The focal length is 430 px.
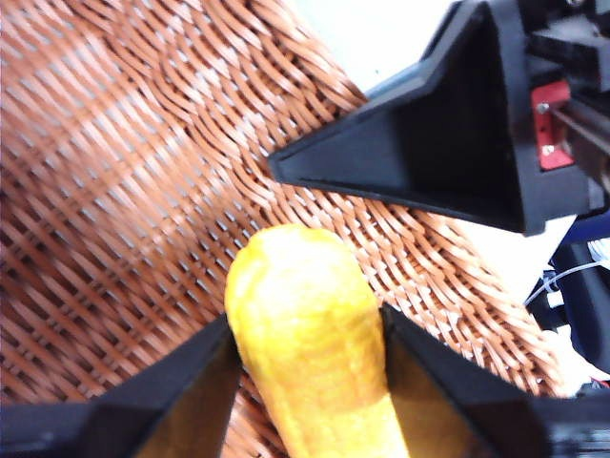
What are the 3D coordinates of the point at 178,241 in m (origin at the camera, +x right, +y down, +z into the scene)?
(-0.058, 0.005, 0.187)

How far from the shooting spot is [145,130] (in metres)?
0.184

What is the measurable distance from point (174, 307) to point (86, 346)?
3.6cm

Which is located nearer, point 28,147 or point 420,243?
point 28,147

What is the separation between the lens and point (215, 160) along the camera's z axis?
193 mm

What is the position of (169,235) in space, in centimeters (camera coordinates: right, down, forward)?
(-6.1, 0.2, 18.6)

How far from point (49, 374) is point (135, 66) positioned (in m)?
0.127

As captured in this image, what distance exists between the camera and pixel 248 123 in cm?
19.1

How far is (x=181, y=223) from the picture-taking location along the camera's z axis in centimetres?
18.8

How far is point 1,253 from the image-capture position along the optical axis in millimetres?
159

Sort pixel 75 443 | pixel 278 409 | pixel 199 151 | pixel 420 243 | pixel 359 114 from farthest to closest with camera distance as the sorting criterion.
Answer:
1. pixel 420 243
2. pixel 199 151
3. pixel 359 114
4. pixel 278 409
5. pixel 75 443

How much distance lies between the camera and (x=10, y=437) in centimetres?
6.6

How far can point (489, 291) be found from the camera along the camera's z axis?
224 mm

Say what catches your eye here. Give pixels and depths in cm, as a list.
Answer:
- corn [309, 334]: 13.6 cm

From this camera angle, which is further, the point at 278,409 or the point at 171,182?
the point at 171,182

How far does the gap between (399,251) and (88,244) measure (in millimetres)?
141

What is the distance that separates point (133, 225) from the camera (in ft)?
0.587

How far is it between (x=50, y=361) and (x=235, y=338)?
79 mm
